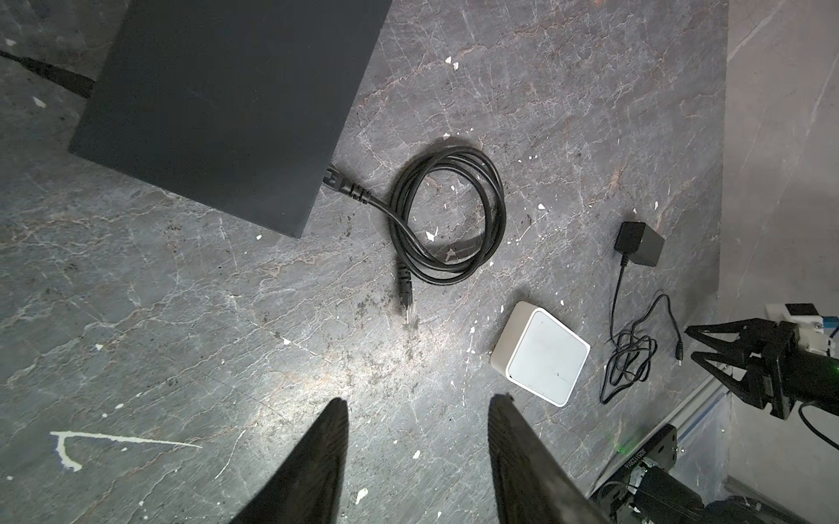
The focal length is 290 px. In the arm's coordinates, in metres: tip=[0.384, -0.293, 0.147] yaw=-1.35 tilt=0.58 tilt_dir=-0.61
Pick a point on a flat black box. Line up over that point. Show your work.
Flat black box: pixel (217, 103)
Spot straight below the gripper: (336, 308)
Gap right in the picture ≈ -0.061 m
Gap up in the picture ≈ 0.115 m
Picture right, in the arm's axes = (cos(yaw), sin(yaw)) = (cos(-1.35), sin(-1.35)) = (0.219, -0.976)
Picture up, in the arm's axes = (-sin(yaw), cos(yaw)) = (0.976, 0.219)
Move = gap right × picture right + gap up × picture up = -0.061 × (0.219, -0.976) + 0.115 × (0.976, 0.219) = (0.099, 0.085) m
New position = tip + move = (0.384, -0.293) + (0.099, 0.085) = (0.483, -0.208) m
Distance to move = √(0.099² + 0.085²) = 0.130 m
Lined up before moving (within 0.02 m)? 0.130 ≥ 0.02, so no
